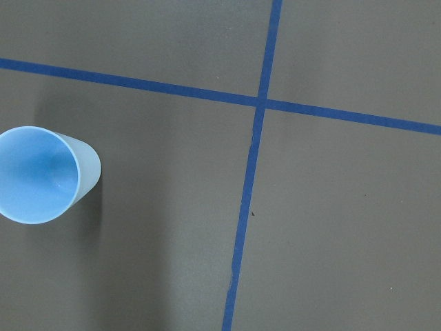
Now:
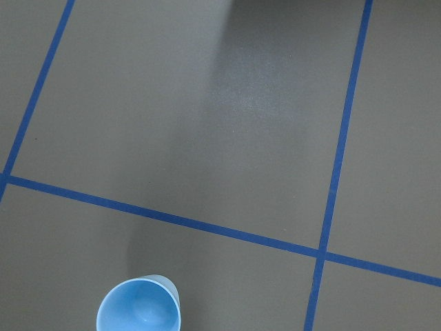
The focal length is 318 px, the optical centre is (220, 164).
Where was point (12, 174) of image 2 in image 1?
out of view
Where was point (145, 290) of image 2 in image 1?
[62, 158]
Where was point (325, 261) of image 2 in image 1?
[266, 110]
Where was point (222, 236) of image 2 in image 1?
[144, 91]
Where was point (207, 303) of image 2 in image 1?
[135, 165]
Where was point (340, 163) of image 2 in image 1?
out of view
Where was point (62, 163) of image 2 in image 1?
out of view
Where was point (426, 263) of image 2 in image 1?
[381, 103]
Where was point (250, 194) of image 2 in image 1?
[174, 37]
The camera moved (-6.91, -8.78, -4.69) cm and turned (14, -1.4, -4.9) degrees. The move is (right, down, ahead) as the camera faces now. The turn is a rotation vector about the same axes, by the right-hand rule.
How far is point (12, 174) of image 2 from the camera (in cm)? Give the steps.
Match in image 1: out of view, so can't triangulate
Depth by eye: about 39.4 cm
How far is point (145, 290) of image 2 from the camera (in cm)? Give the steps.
Match in image 1: (62, 158)
Lens distortion: small
Without the rotation = (62, 158) rotated by (-14, 1.4, 4.9) degrees = (66, 223)
Disparity in x = 66 - 145 = -79 px
Pixels from centre = 66 - 220 = -154 px
Depth = (focal length * move right - pixels from centre * move ahead) / disparity = (318 * (-6.91) - (-154) * (-4.69)) / (-79) = (-2197.38 - 722.26) / (-79) = -2919.64 / (-79) = 37.0 cm
